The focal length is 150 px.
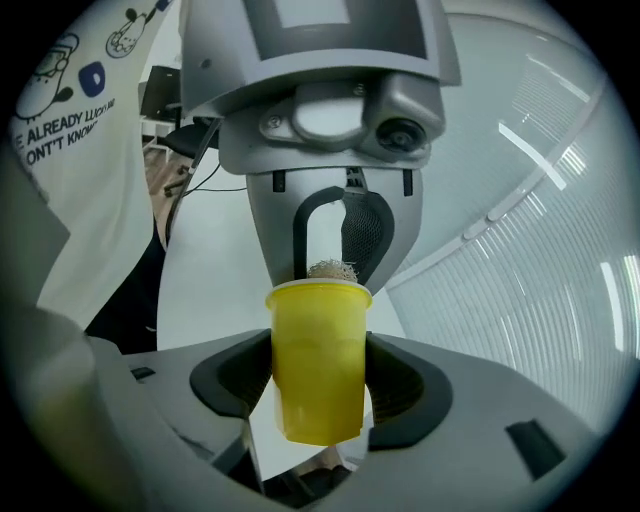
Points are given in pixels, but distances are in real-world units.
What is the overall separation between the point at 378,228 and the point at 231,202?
34.3cm

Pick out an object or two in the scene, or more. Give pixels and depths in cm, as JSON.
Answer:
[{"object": "yellow plastic cup", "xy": [317, 360], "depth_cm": 6.0}, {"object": "sponge", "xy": [332, 268], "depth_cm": 9.1}]

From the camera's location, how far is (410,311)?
485 millimetres

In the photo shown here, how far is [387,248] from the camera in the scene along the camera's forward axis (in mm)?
103

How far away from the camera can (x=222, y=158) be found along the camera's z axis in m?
0.066

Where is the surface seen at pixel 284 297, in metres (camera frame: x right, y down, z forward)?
(-0.018, 0.022, 0.075)

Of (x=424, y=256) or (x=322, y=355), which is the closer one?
(x=322, y=355)

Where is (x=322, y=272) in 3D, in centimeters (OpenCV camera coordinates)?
(0.2, 1.1, 9.1)

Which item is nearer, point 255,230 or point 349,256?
point 349,256

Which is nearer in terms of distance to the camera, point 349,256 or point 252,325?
point 349,256

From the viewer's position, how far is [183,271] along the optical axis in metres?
0.186

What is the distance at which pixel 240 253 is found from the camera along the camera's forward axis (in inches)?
10.56

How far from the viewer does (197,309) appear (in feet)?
0.570

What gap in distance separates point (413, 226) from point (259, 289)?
0.815 ft

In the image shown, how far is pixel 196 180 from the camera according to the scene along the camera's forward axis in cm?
27.0

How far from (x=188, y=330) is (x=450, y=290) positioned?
0.639 m

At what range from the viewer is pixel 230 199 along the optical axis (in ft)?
1.045

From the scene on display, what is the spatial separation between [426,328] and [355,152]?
0.594 metres
